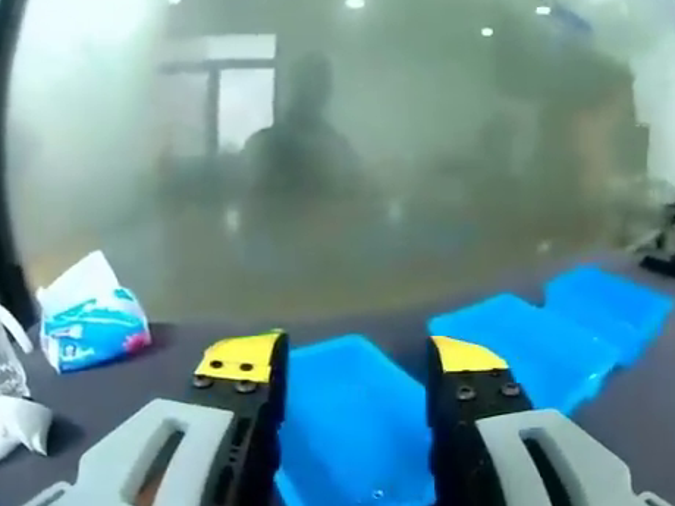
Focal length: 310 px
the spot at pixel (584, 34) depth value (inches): 15.0
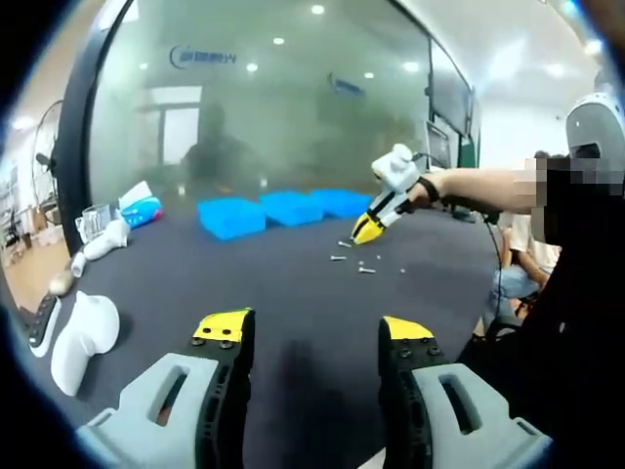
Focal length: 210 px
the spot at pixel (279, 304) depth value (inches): 9.2
